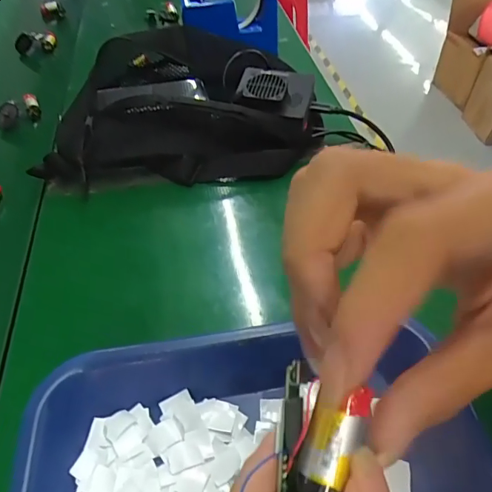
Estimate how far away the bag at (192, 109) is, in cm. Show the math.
Edges: (30, 168), (320, 143)
Actual span ~ 32.0 cm
Span in pixels = sqrt((320 - 30)**2 + (168 - 143)**2) = 291 px
Focal length ~ 430 px
Distance = focal length * actual span / span in pixels = 430 * 32.0 / 291 = 47.3 cm
